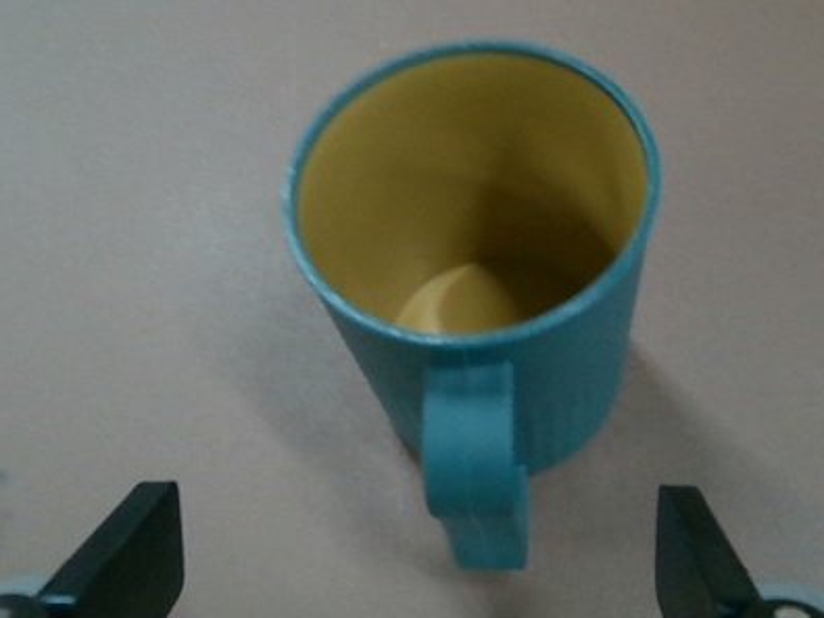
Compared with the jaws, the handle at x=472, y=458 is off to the right.
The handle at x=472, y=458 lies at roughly 0.155 meters from the camera.
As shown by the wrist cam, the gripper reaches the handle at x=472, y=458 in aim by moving up.
